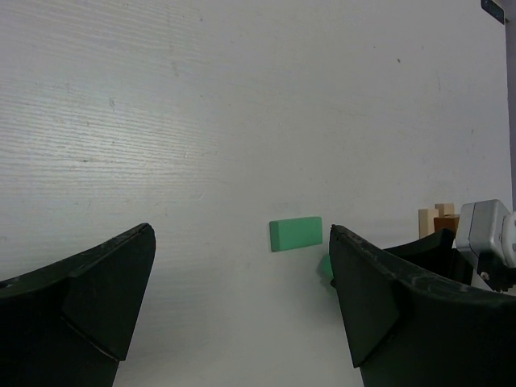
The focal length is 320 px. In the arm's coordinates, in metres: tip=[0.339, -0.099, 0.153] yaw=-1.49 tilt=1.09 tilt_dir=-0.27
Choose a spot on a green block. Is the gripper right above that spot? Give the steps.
Green block: pixel (296, 234)
Where the gripper would land: (154, 230)
Offset right in the image ≈ 0.143 m
Offset up in the image ≈ -0.005 m
Image right, in the arm's axes = (cos(yaw), sin(yaw)) = (cos(-1.49), sin(-1.49)) = (0.081, -0.997)
Image up, in the arm's axes = (-sin(yaw), cos(yaw)) = (0.997, 0.081)
Move = offset right × image right + offset up × image up = 0.143 × (0.081, -0.997) + (-0.005) × (0.997, 0.081) = (0.007, -0.143) m
Target = tip + move = (0.339, -0.099) + (0.007, -0.143) = (0.346, -0.242) m
Length of the move = √(0.007² + (-0.143)²) = 0.143 m
Lined up (within 0.02 m)? 0.143 ≥ 0.02, so no
